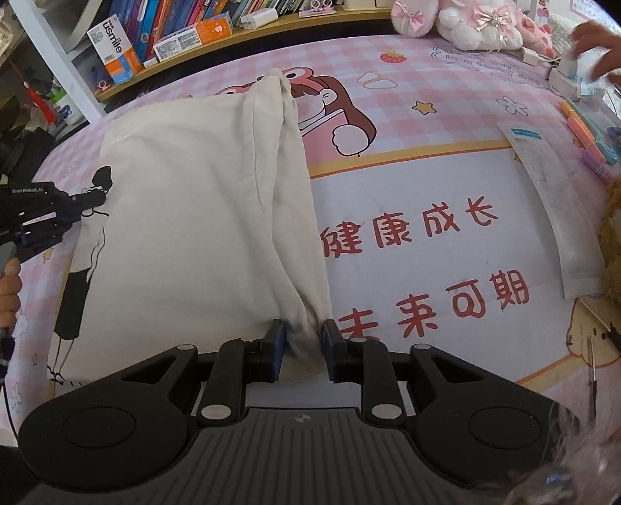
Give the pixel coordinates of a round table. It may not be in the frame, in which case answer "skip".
skip
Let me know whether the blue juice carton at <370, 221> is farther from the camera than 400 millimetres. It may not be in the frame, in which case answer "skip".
skip
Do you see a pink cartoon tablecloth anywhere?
yep
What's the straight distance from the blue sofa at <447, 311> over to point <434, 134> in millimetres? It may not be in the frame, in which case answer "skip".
skip
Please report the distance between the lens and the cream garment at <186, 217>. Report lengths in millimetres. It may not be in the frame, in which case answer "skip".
197 millimetres
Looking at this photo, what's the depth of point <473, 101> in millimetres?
247 millimetres
